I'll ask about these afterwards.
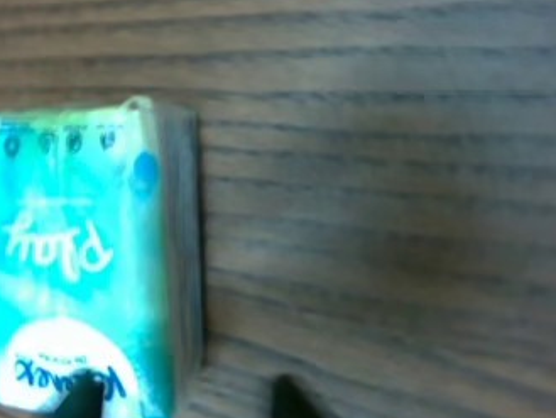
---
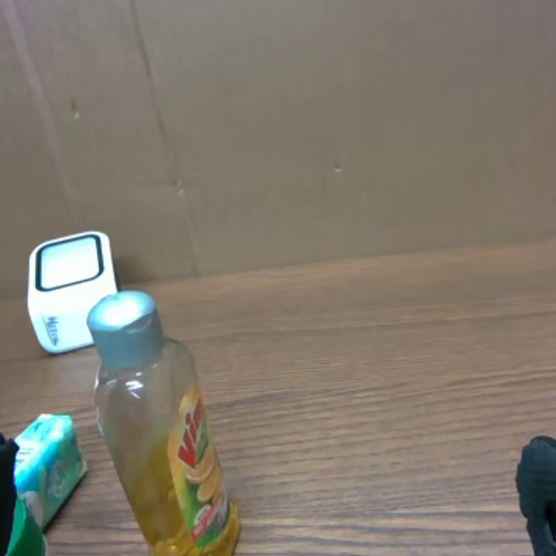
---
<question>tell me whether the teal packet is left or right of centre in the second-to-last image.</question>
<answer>left</answer>
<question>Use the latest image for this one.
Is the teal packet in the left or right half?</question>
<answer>left</answer>
